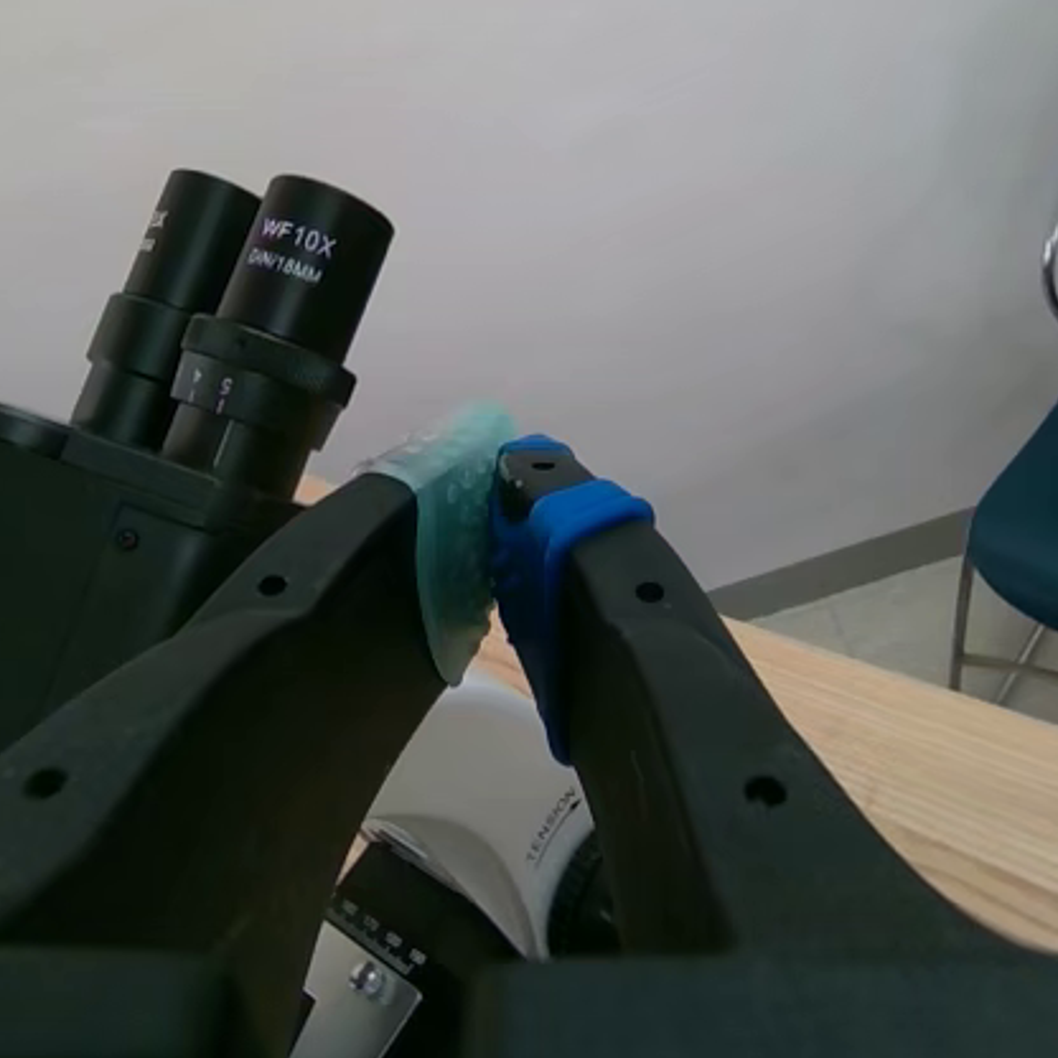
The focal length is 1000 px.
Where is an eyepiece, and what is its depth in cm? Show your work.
Position in the image: (260, 385)
Endpoints: (223, 479), (336, 188)
Size in pixels = √((336 − 223)² + (479 − 188)²) = 312 px
Actual size ≈ 6.2 cm
Distance = focal length × actual size / size in pixels = 1000 × 6.2 / 312 = 19.9 cm
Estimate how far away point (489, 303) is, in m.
1.12
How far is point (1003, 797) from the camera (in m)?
0.43
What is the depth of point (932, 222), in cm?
110.5
